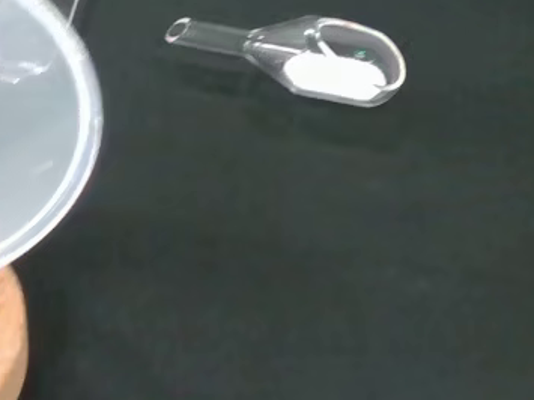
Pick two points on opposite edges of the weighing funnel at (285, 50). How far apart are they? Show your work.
Actual size ≈ 11.0 cm
Edge pixels: (169, 28), (405, 73)
Apparent size = √((405 − 169)² + (73 − 28)²) = 240 px
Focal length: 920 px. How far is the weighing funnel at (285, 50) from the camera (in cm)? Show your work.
Distance = focal length × actual size ÷ apparent size = 920 × 11.0 ÷ 240 = 42.2 cm
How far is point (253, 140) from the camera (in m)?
0.394
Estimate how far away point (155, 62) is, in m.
0.407
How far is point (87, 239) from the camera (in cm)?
35.2
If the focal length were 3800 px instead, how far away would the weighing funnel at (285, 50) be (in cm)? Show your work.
Distance = focal length × actual size ÷ apparent size = 3800 × 11.0 ÷ 240 = 174.2 cm
